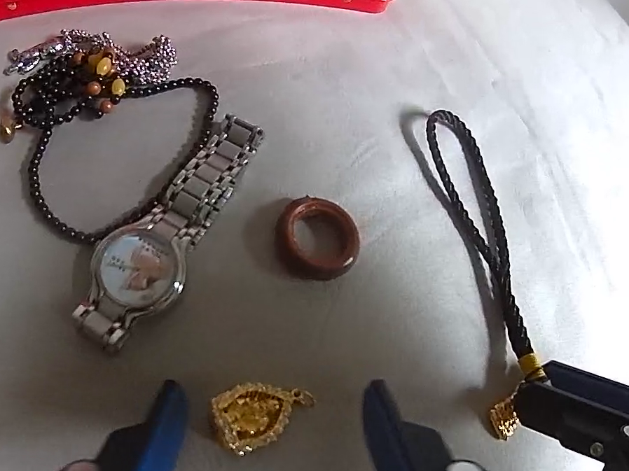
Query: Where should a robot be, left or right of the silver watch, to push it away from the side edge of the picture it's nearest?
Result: left
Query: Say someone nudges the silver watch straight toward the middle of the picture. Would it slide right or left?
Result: right
